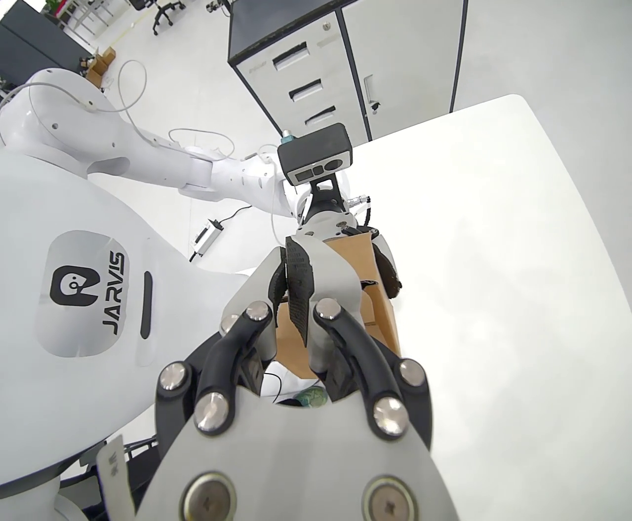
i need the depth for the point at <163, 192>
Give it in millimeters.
Roughly 2190 millimeters.

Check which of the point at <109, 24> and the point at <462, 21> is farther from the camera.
I think the point at <109, 24>.

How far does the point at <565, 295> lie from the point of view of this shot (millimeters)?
It's about 455 millimeters away.

